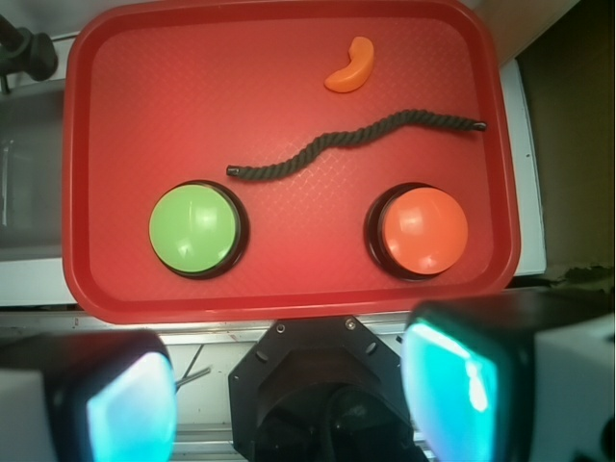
<question>What is the distance between the camera and the red tray seen at (289,293) in m? Number only.</question>
<answer>0.284</answer>
<question>Where along the depth axis is the green button seen at (193,231), counting from the camera in m? Number only.</question>
<answer>0.249</answer>
<question>Distance of point (486,150) from the lens in m? Number only.</question>
<answer>0.294</answer>
<question>What's the as-the-crow-flies distance from the red tray seen at (289,293) to the green button seen at (193,231) in m? Number only.</question>
<answer>0.099</answer>
<question>Estimate the camera's range to point (393,17). Report lengths in m. Number only.</question>
<answer>0.303</answer>
<question>What's the distance from my viewpoint to point (135,194) in m? Number only.</question>
<answer>0.287</answer>
